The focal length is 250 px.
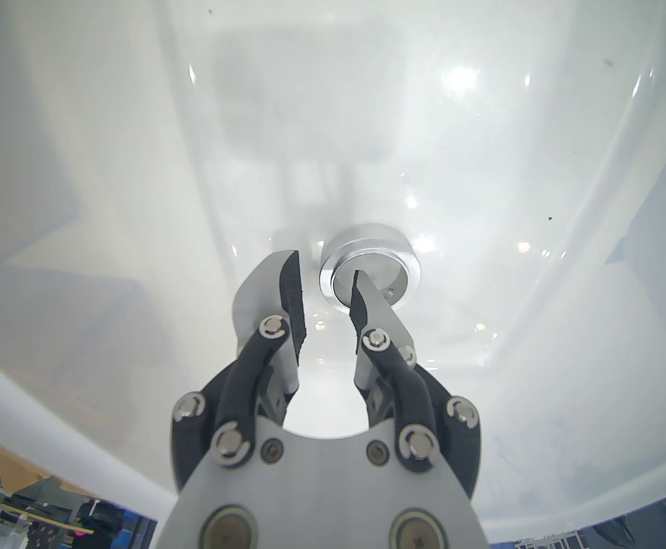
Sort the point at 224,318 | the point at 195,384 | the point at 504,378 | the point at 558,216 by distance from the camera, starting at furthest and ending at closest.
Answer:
the point at 195,384, the point at 504,378, the point at 224,318, the point at 558,216

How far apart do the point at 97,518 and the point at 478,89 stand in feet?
17.879

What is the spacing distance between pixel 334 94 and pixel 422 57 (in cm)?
3.2

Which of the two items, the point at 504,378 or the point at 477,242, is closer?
the point at 477,242

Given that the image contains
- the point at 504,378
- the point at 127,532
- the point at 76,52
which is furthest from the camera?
the point at 127,532

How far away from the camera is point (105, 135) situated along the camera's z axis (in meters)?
0.098

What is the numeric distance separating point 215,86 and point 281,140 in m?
0.030

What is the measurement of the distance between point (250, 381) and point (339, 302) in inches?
2.72

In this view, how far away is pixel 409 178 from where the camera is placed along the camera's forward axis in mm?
104

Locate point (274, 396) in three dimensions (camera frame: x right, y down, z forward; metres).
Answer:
(-0.016, 0.038, 0.080)

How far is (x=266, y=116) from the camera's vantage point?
9.3 cm

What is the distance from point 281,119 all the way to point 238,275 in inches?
3.19

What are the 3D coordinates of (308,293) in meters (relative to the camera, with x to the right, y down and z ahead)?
(-0.009, 0.009, 0.144)

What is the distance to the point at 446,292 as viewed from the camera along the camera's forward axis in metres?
0.139

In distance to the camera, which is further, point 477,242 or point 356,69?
point 477,242

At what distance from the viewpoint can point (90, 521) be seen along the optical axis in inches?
112.63

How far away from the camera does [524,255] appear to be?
0.123 m

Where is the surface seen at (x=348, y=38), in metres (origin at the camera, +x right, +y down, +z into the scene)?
(0.008, -0.079, 0.078)

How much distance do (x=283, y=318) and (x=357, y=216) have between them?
0.191 feet

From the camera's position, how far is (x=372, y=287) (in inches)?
4.52

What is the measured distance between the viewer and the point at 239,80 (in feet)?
0.284

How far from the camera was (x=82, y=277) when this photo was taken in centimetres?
14.3

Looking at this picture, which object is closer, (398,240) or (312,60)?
(312,60)
